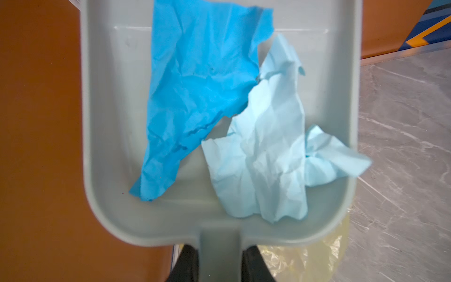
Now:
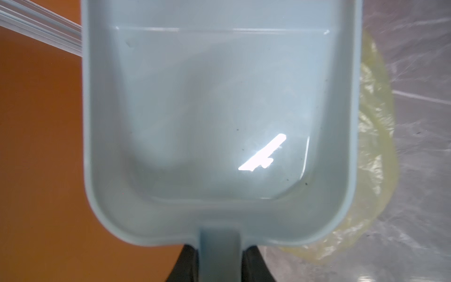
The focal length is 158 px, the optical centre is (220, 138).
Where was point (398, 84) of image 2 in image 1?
hidden
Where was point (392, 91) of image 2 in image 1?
hidden
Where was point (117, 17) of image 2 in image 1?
moved
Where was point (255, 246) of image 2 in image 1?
on the gripper
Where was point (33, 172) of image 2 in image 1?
out of view
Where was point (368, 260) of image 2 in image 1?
out of view
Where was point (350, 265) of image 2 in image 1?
out of view
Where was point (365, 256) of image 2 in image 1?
out of view
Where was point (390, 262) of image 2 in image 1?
out of view
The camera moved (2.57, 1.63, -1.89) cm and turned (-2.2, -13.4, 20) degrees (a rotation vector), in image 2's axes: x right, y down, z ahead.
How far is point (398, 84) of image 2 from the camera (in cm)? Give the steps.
Match in image 1: hidden, so can't triangulate
Depth: about 29.6 cm
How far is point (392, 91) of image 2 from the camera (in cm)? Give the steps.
Match in image 1: hidden, so can't triangulate
Depth: about 29.9 cm
